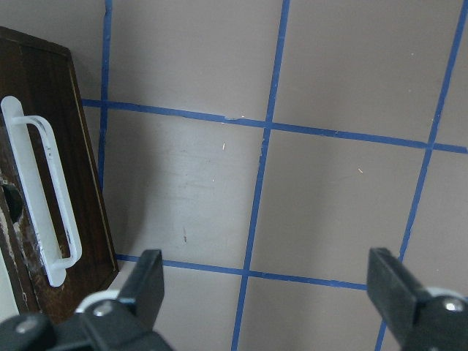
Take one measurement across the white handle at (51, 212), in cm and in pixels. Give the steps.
Real span: about 16.4 cm
Opposite edges: (26, 116), (66, 267)
Span in the image = sqrt((66 - 26)^2 + (267 - 116)^2) = 156 px
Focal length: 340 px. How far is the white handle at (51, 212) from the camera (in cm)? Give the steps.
Distance from the camera = focal length * real span / span in the image = 340 * 16.4 / 156 = 35.7 cm
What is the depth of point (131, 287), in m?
0.114
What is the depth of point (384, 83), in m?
0.476
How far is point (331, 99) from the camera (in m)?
0.483
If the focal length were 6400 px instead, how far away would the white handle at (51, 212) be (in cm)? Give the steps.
Distance from the camera = focal length * real span / span in the image = 6400 * 16.4 / 156 = 672.8 cm
